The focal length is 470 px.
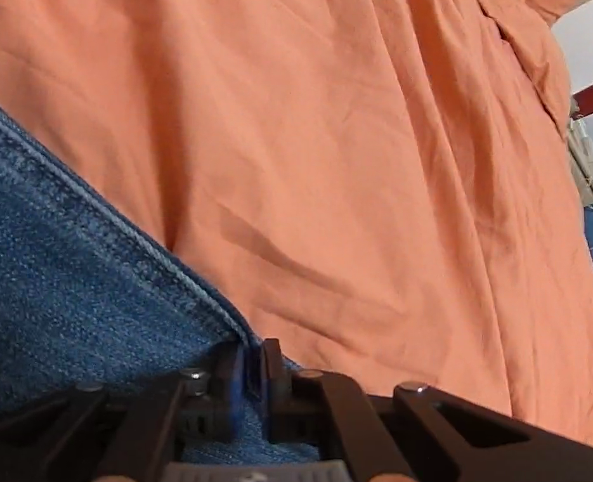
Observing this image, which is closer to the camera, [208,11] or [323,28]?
[208,11]

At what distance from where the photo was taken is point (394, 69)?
0.28m

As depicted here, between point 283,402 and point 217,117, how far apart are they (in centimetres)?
10.8

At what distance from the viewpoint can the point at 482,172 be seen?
12.05 inches

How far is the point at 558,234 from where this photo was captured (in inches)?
17.53

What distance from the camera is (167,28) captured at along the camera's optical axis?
16.4 centimetres

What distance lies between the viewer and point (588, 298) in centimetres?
47.4

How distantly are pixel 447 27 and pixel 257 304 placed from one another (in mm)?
307

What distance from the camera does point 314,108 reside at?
0.712 ft

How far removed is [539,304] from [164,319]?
0.32m

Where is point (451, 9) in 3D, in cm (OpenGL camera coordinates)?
(14.6, 21.0, -38.1)

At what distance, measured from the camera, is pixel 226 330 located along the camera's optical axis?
13.4cm

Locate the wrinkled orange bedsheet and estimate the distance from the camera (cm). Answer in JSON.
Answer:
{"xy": [293, 65], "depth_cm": 21.7}

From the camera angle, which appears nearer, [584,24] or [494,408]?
[494,408]

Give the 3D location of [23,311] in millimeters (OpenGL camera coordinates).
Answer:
(-65, -17, -99)

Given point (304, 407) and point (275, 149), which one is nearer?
point (304, 407)

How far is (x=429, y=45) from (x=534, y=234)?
18.5 cm

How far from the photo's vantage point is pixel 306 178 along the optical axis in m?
0.19
